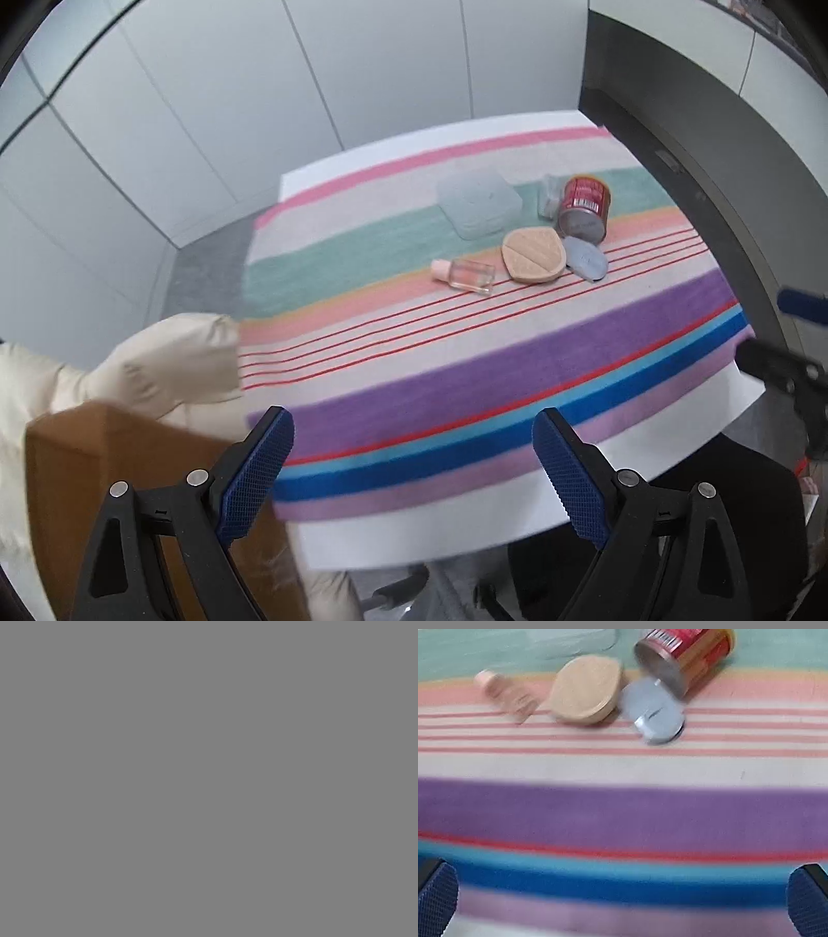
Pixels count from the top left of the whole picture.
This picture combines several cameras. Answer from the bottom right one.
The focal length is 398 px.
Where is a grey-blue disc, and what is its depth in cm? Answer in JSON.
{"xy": [652, 714], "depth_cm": 30.4}
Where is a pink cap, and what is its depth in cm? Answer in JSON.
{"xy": [508, 695], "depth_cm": 35.0}
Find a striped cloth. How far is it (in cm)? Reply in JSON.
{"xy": [612, 808], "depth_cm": 28.6}
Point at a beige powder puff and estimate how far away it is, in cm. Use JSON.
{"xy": [587, 689], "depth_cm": 31.6}
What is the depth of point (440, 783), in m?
0.32
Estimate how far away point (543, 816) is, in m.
0.29
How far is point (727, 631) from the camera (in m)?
0.29
